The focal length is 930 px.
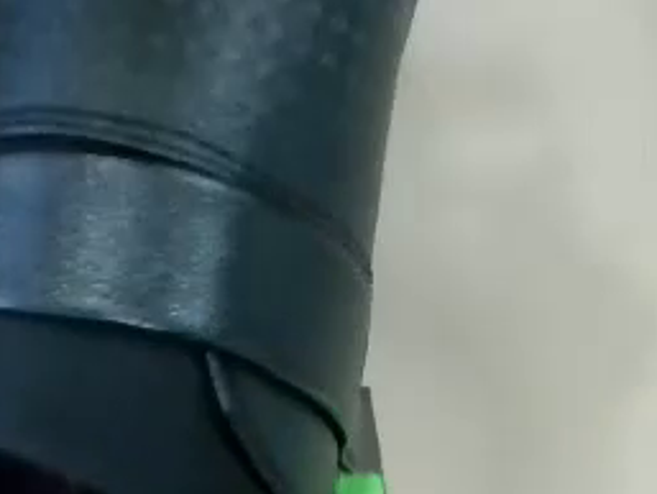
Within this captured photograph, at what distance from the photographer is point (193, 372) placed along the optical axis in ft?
0.346

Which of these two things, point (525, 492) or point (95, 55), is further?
point (525, 492)

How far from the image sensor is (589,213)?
29.0 cm

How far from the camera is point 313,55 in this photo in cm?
11.8

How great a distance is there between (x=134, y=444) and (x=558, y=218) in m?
0.214

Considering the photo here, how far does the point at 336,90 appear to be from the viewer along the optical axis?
12.0cm

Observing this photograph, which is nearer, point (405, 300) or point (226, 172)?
point (226, 172)

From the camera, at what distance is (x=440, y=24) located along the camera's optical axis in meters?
0.281

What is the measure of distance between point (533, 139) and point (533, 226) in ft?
0.090

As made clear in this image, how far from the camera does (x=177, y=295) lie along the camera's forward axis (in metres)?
0.105

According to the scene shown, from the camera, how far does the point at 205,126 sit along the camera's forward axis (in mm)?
110

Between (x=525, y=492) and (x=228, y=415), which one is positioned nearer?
(x=228, y=415)

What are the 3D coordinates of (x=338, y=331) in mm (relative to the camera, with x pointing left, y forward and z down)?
(-1, 121, 11)

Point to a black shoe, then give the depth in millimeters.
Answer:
(187, 34), 111 millimeters

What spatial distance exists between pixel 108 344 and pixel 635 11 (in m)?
0.234

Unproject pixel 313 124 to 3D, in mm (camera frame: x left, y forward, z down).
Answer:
(2, 118, -16)

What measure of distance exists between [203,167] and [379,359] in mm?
192

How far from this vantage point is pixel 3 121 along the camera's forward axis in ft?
0.362
